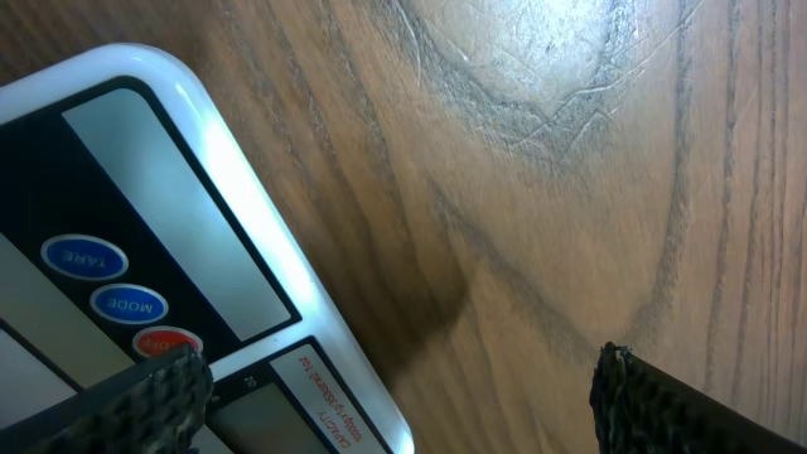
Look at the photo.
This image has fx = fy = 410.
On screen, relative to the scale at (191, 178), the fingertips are lower.
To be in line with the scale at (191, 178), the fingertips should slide 46 millimeters left.
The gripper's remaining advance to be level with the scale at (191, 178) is 13 millimeters.
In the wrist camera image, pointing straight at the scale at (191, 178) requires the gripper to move up.
